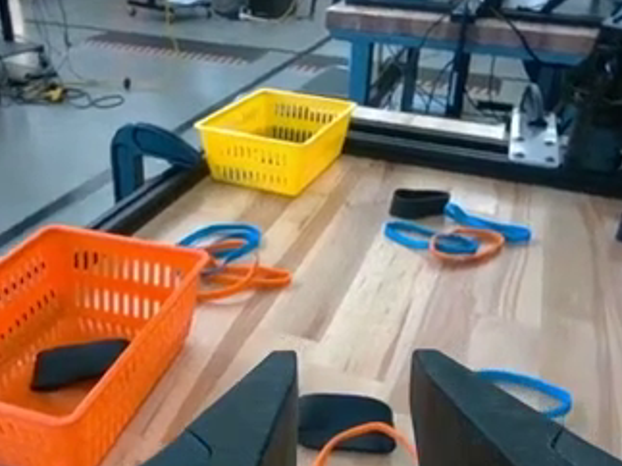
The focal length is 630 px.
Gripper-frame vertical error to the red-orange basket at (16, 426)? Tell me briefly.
Move 96 millimetres down.
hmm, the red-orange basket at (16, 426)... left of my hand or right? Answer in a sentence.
The side of the gripper that the red-orange basket at (16, 426) is on is the left.
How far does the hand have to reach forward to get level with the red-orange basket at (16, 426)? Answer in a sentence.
In the pointing direction, the distance still to close between the jaws and the red-orange basket at (16, 426) is 128 millimetres.
